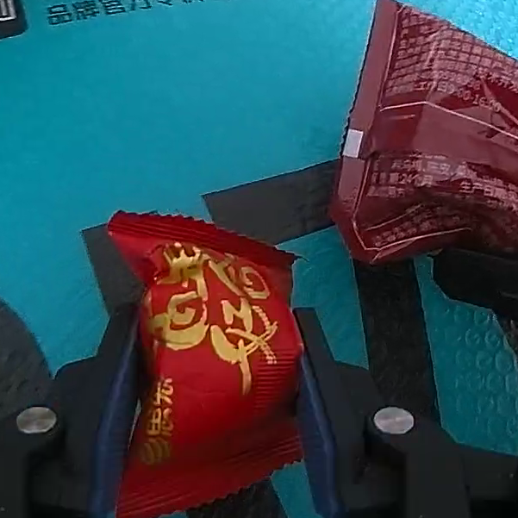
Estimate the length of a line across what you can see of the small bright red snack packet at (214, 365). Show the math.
Actual span ≈ 3.0 cm
Edges: (144, 367), (297, 363)
Apparent span = √((297 - 144)² + (367 - 363)²) = 153 px
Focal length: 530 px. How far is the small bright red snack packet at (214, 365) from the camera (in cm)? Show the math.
Depth = focal length × actual span / apparent span = 530 × 3.0 / 153 = 10.4 cm
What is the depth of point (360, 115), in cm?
15.6
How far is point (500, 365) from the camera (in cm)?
15.5
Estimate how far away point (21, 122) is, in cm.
17.1
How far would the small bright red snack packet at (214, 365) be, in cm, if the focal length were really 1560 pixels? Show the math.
Depth = focal length × actual span / apparent span = 1560 × 3.0 / 153 = 30.6 cm
